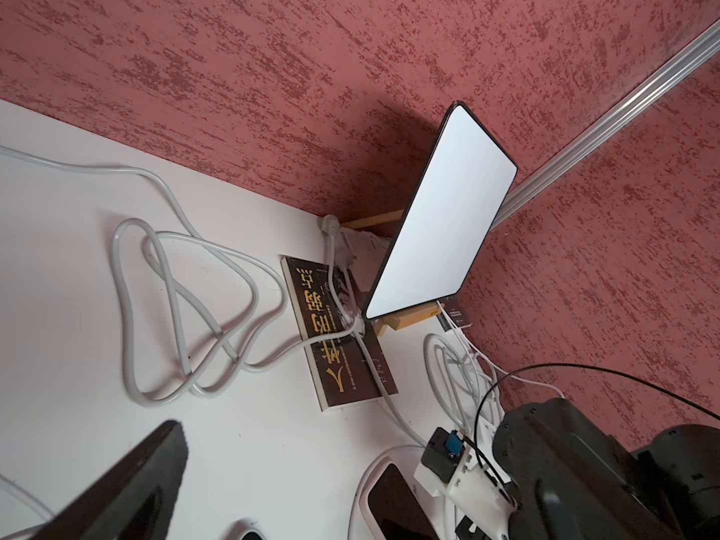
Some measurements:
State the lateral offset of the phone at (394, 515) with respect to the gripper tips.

Close to 2.0 in right.

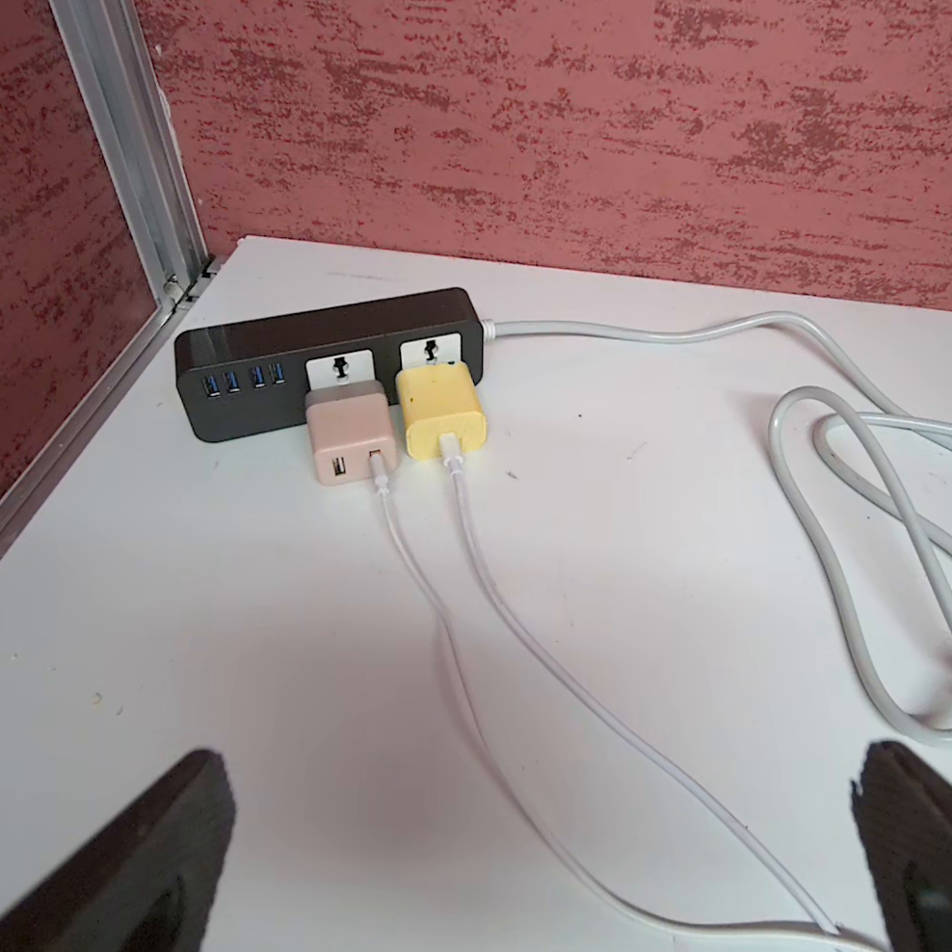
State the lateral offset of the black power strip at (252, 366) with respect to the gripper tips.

Close to 5.8 in left.

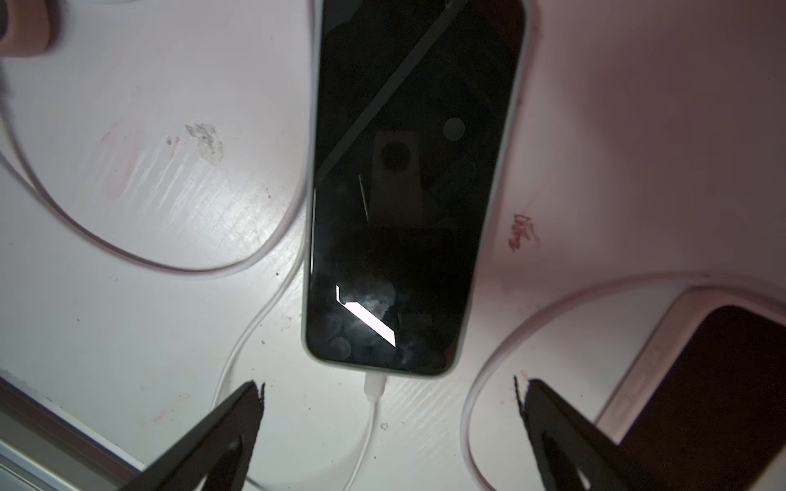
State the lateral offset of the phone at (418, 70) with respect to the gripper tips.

Close to 0.4 in right.

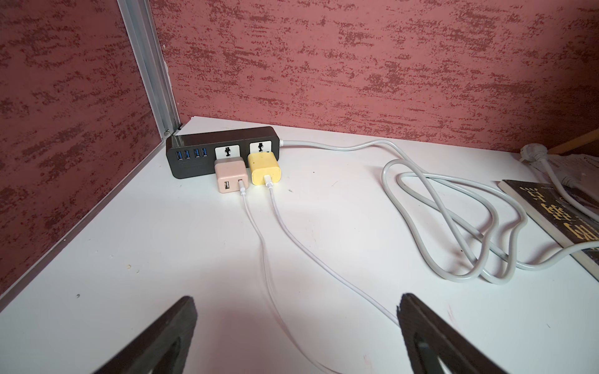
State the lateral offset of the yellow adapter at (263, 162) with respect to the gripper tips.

Close to 2.0 in left.

